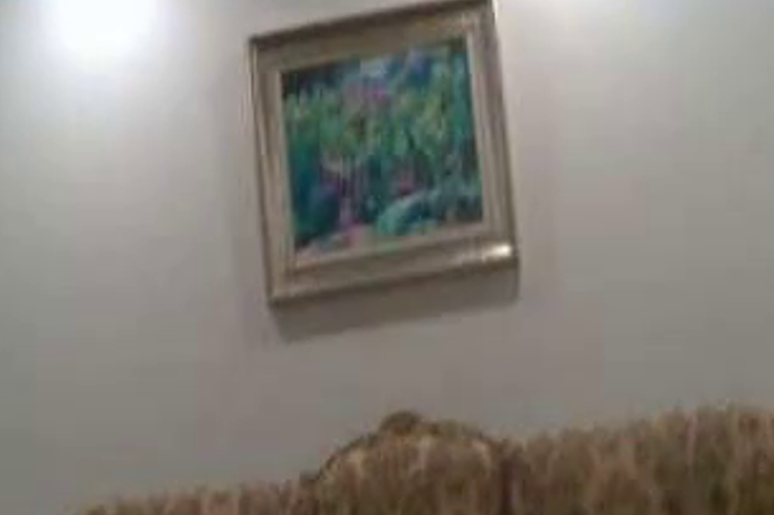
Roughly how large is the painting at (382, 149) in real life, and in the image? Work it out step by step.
Real size ~ 78.5 cm
Endpoints: (260, 163), (505, 136)
Size in the image = sqrt((505 - 260)**2 + (163 - 136)**2) = 246 px
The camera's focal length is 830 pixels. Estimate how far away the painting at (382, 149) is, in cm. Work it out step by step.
Distance = focal length * real size / size in the image = 830 * 78.5 / 246 = 264.9 cm
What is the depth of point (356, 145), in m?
2.668
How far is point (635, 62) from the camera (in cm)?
259.1
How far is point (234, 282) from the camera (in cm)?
268.3
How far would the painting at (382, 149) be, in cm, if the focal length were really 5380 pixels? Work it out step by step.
Distance = focal length * real size / size in the image = 5380 * 78.5 / 246 = 1716.8 cm
